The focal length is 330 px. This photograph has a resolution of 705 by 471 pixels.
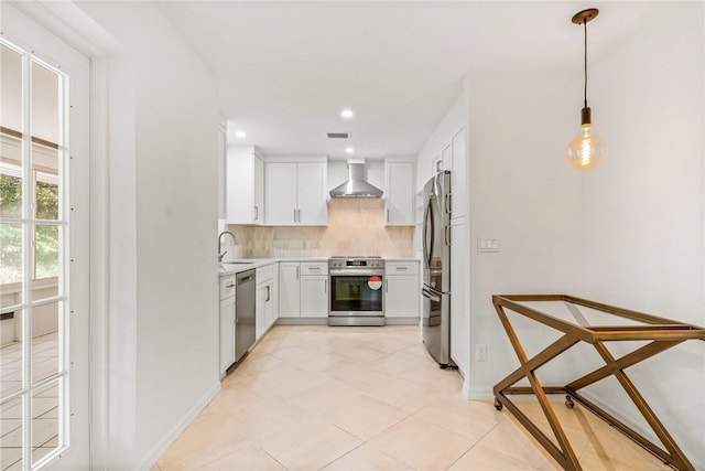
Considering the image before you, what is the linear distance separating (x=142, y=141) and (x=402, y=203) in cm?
369

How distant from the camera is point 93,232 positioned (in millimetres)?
1527

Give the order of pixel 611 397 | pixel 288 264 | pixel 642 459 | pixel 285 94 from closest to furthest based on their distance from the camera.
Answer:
1. pixel 642 459
2. pixel 611 397
3. pixel 285 94
4. pixel 288 264

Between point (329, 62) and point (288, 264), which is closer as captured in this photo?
point (329, 62)

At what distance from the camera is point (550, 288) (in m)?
2.43

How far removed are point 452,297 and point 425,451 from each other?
1.38m

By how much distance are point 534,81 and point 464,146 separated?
67 centimetres

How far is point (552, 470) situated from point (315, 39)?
8.83 ft

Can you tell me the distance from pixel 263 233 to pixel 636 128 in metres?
4.38

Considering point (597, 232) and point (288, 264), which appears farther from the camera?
point (288, 264)

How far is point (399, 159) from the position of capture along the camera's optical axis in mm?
4832

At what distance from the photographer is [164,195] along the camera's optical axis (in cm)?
178

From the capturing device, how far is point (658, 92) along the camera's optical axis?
6.01 ft

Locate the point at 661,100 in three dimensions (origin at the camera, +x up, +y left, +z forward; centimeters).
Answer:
(75, -172, 182)

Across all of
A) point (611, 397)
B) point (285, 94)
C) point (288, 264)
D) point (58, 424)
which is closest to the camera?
point (58, 424)

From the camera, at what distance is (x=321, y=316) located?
4512mm

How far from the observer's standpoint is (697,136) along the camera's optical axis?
1.62 meters

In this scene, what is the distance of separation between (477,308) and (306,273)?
2.61 meters

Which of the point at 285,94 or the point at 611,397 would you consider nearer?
the point at 611,397

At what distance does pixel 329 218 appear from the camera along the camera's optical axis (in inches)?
201

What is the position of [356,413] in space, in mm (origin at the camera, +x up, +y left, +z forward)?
(-1205, -26, 2215)

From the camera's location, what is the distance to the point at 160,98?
174cm

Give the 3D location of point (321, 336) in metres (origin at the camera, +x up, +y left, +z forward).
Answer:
(-1.24, 0.38, 3.99)
